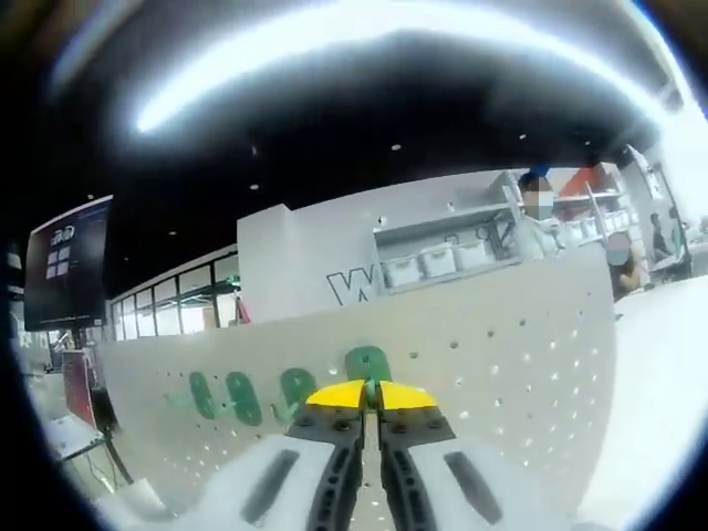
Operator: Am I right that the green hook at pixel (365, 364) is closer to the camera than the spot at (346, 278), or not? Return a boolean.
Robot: true
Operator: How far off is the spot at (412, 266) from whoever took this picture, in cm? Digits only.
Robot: 200
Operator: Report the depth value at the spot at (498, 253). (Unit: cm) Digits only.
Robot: 250
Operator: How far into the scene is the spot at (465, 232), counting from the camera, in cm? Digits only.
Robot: 259
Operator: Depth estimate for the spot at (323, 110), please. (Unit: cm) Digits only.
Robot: 157
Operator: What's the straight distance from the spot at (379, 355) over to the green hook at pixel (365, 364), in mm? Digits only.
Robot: 11
